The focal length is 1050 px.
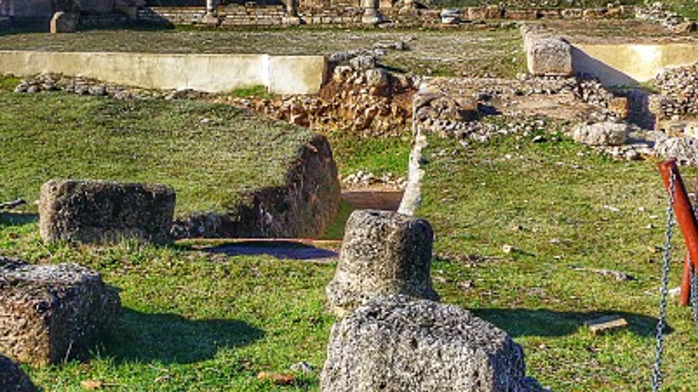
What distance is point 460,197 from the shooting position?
44.9 ft

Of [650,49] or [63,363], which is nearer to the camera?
[63,363]

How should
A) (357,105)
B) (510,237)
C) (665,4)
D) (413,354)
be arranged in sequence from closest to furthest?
(413,354) → (510,237) → (357,105) → (665,4)

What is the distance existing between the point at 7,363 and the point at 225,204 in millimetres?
7396

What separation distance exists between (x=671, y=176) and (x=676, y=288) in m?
3.82

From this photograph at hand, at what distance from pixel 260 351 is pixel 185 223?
431 cm

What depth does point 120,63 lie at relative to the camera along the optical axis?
66.1 ft

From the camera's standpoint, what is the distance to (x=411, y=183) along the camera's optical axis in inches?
585

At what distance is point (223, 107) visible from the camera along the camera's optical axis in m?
18.4

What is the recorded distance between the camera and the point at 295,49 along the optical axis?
74.5 feet

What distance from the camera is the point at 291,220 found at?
13756 mm

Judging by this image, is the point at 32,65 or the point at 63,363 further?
the point at 32,65

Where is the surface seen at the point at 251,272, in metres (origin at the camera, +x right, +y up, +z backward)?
(-0.87, -0.69, -9.57)

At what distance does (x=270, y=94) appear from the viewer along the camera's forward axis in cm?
1982

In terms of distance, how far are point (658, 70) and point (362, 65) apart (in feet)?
19.2

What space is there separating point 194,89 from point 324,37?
5984 mm

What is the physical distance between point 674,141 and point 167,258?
8331mm

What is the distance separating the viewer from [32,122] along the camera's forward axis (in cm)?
1669

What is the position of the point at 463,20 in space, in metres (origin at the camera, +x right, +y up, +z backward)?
(3.06, 4.68, -27.64)

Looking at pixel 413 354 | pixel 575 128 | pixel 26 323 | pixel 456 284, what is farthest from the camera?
pixel 575 128

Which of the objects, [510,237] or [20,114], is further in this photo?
[20,114]

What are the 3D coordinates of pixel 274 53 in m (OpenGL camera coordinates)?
(-1.58, 3.04, -22.27)

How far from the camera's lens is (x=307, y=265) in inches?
393
